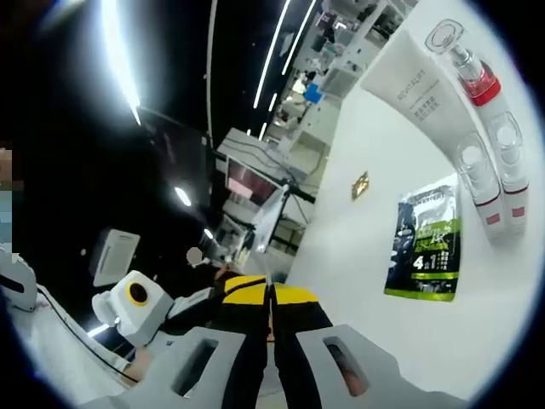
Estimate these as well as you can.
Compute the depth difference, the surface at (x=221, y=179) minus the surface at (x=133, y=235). Approximately 2.93 metres
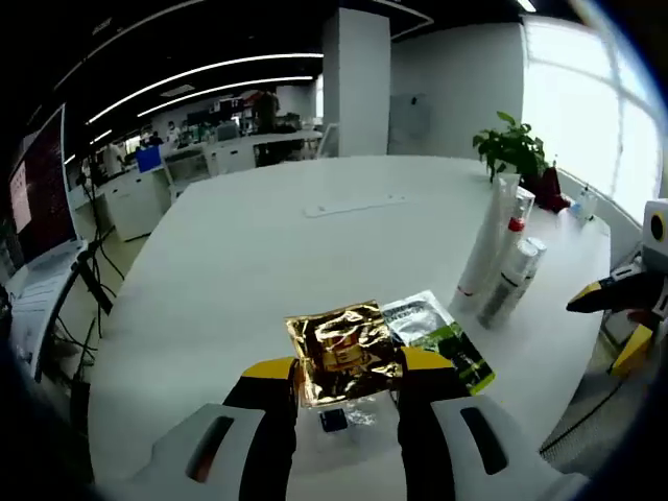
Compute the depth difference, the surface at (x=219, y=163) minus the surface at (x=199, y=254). Approximately 1.49 metres
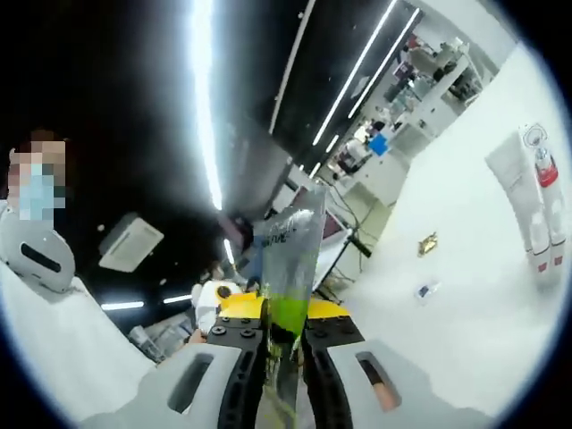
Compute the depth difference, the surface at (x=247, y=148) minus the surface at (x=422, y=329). Approximately 0.44 metres
